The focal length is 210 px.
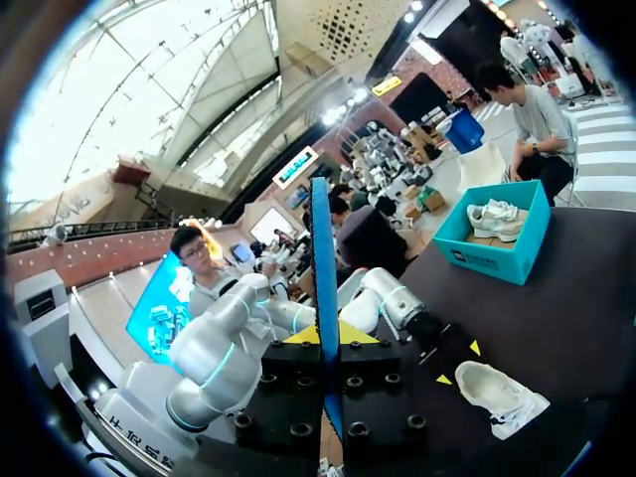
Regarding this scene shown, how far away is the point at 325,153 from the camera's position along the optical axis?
703.6 cm

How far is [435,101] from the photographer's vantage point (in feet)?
16.16

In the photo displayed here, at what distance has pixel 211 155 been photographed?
5.48 m

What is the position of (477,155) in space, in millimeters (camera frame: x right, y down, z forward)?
(1413, -865, 1535)

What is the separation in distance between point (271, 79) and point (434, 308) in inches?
280.22

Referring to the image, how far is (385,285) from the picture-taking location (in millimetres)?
541

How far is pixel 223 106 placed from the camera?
4.40 m

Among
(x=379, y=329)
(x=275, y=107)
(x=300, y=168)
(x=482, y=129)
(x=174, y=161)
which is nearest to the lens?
(x=379, y=329)

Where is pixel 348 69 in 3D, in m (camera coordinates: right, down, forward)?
(0.521, -5.586, 4.909)

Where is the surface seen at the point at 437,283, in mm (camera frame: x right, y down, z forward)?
(403, 149, 716)

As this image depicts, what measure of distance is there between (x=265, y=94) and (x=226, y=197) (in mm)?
4190

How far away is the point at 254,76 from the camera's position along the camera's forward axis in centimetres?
428.0

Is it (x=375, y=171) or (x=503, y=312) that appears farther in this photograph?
(x=375, y=171)

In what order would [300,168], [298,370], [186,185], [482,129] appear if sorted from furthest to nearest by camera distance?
[300,168] → [186,185] → [482,129] → [298,370]

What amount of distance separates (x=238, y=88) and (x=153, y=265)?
5.09 m

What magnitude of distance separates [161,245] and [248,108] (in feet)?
15.72

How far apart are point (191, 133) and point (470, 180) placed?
6349 millimetres

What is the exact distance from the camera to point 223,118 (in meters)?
4.74

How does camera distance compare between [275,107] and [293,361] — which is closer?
[293,361]

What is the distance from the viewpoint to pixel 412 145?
460.9cm

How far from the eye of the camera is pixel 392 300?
1.648ft

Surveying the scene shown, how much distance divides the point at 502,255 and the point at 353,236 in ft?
4.61

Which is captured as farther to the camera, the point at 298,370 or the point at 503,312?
the point at 503,312
